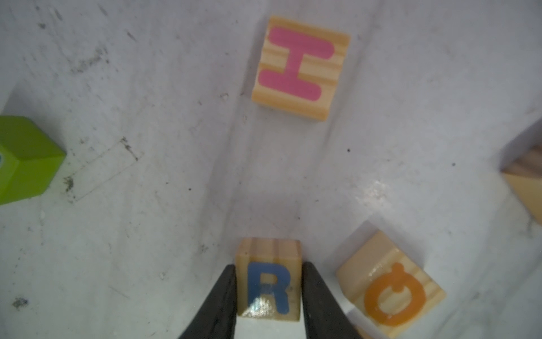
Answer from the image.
### Give me the range from the camera to the spot at pixel 469,126. I need it in centimeters. Don't use digits.
Eight centimetres.

### Where along the depth axis is the spot at pixel 271,185, counting from the camera in centimeters? Don't use digits.
Nine centimetres.

### Is the separation between the table at 147,229 and the camera under 20 centimetres?
Yes.

### How far away does the spot at pixel 425,299 sit from the point where this was shot in centimeters? Don't use digits.
Eight centimetres.

### What is the depth value of the spot at pixel 483,291 in centimeters? Don't use digits.
Nine centimetres.

### Judging from the image, how far is the table at 147,229 from the spot at pixel 271,185 in centimeters? Don't use digits.
Seven centimetres.

### How much distance separates the camera from the spot at pixel 145,167 in centimeters? Don't use digits.
Ten centimetres.

